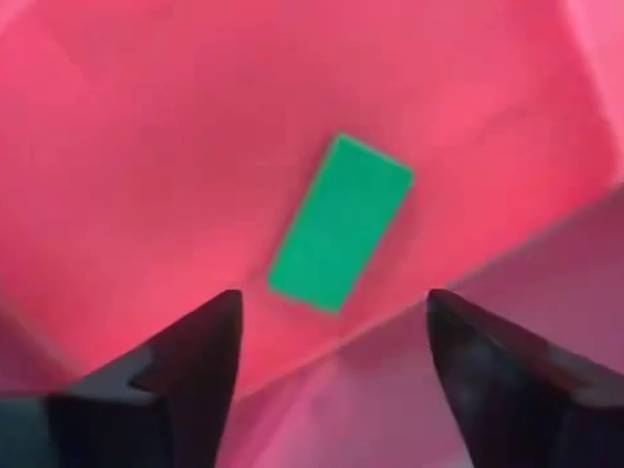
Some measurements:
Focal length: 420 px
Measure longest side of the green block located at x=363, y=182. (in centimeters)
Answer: 6.4 cm.
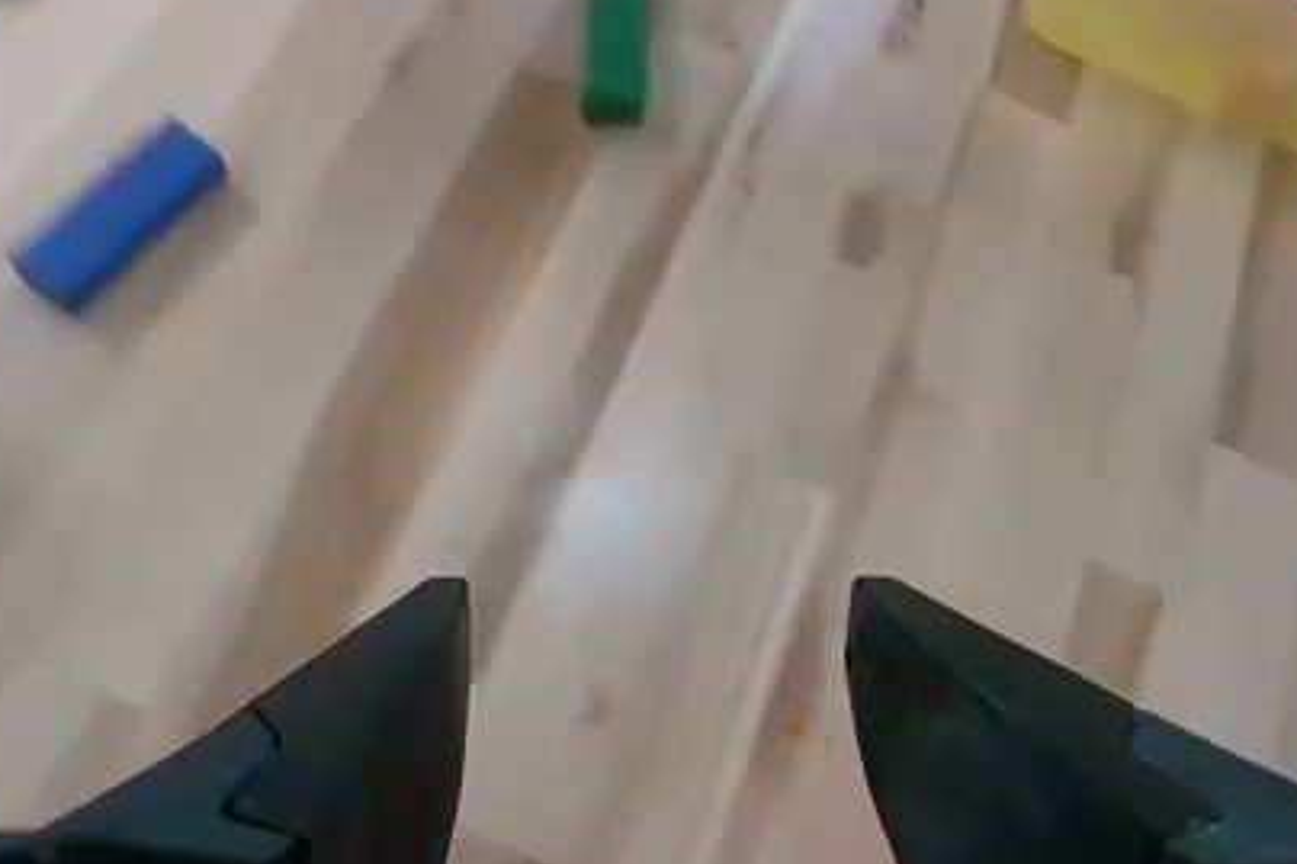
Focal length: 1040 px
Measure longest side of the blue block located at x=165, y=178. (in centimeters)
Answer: 7.5 cm.
